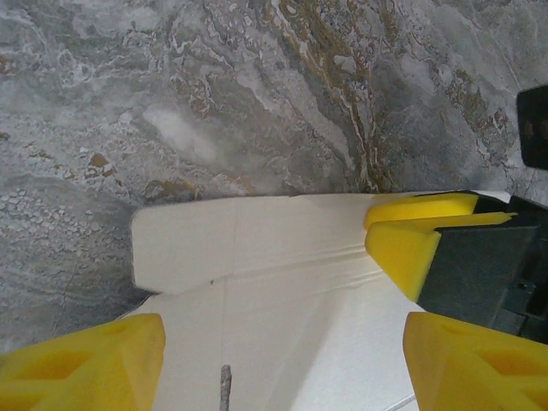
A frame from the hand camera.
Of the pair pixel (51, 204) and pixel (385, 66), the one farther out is pixel (385, 66).
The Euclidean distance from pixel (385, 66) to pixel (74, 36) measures 15.8 centimeters.
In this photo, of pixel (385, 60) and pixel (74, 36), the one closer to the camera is pixel (74, 36).
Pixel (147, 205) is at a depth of 13.7 centimeters.
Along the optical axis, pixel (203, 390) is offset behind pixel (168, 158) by 3.1 centimeters.
